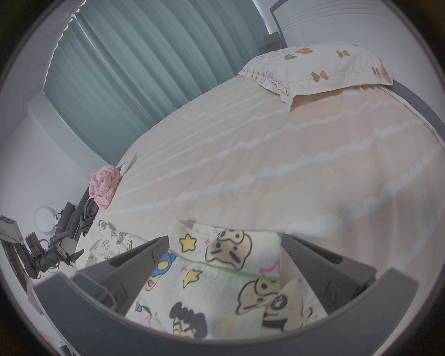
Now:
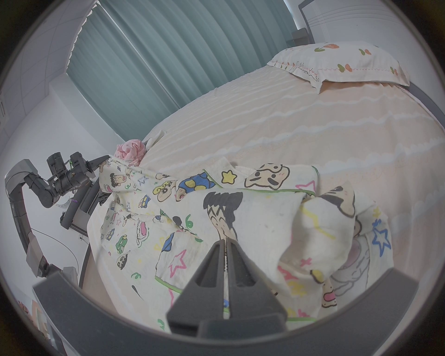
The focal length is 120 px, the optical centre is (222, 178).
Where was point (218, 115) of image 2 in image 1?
[184, 141]
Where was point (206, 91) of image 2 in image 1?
[180, 106]
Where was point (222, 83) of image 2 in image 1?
[195, 96]
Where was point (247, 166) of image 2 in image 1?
[205, 224]
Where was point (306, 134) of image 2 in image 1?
[270, 179]
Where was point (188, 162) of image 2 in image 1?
[153, 205]
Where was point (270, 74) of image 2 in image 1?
[240, 86]
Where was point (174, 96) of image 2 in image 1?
[149, 112]
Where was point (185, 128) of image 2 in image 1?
[155, 154]
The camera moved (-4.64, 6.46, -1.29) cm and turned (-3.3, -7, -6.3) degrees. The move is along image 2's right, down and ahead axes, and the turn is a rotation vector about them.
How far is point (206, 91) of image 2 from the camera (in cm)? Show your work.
In image 1: (180, 106)
Lens distortion: too large to triangulate
Depth by eye ≈ 123.7 cm
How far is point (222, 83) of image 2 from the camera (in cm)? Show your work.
In image 1: (195, 96)
Lens distortion: too large to triangulate
Depth by eye ≈ 114.0 cm
